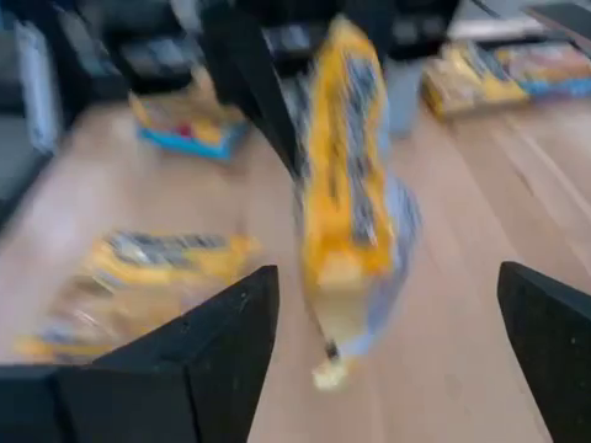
Taken left-right from the claw, the packet at 342,211 is located 1.2 cm left.
In the wrist camera image, the vertical offset of the packet at 342,211 from the gripper's pointing line is 1.2 cm up.
Looking down the gripper's axis, the fingertips are behind the packet at 342,211 by 3.2 cm.
